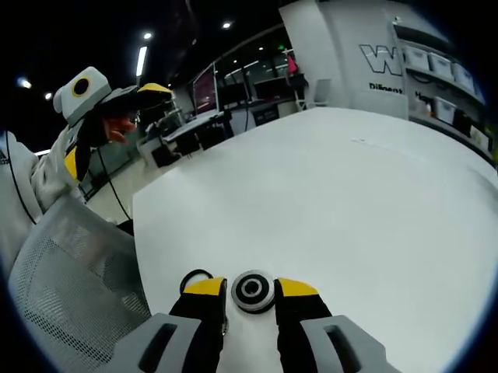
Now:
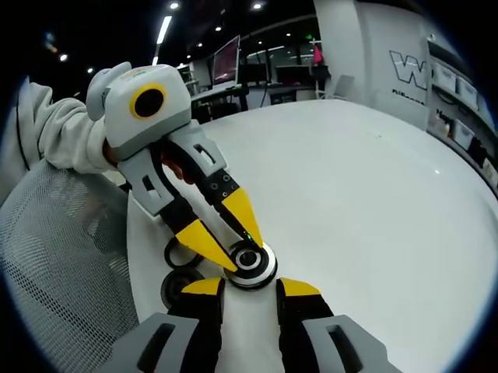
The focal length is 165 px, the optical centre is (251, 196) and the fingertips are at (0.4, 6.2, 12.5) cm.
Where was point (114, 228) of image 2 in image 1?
[122, 269]
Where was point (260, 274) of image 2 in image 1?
[262, 299]
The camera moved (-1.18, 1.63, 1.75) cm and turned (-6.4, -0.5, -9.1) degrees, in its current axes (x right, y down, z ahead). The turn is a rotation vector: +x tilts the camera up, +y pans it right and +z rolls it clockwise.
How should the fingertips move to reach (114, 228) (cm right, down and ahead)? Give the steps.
Same point in image 1: (122, 269)
Lens distortion: too large to triangulate
Depth: about 18.4 cm
Right of the camera: about -20.8 cm
Down from the camera: about 4.9 cm
From the fingertips = (right, down, depth) - fingertips = (-20.8, 4.9, 18.4) - (0.4, 6.2, 12.5) = (-21.2, -1.3, 5.9) cm
Is that point where the fingertips would close? no
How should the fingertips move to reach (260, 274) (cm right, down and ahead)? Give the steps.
Same point in image 1: (262, 299)
Lens distortion: too large to triangulate
Depth: about 11.2 cm
Right of the camera: about 0.7 cm
Down from the camera: about 5.7 cm
From the fingertips = (right, down, depth) - fingertips = (0.7, 5.7, 11.2) - (0.4, 6.2, 12.5) = (0.3, -0.5, -1.3) cm
Is that point where the fingertips would close? yes
